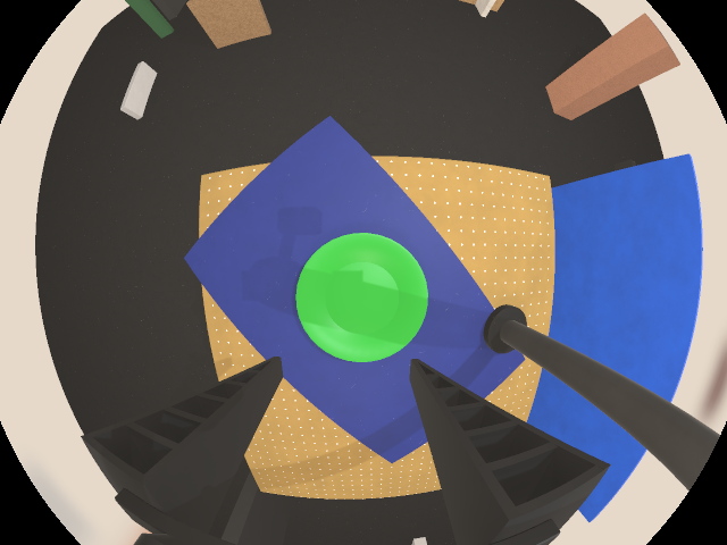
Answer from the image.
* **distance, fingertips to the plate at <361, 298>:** 24 cm
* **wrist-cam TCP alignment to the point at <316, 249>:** Left by 6 cm, then up by 7 cm
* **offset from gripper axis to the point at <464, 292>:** Right by 18 cm, then up by 0 cm
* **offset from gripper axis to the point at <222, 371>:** Left by 26 cm, then down by 15 cm
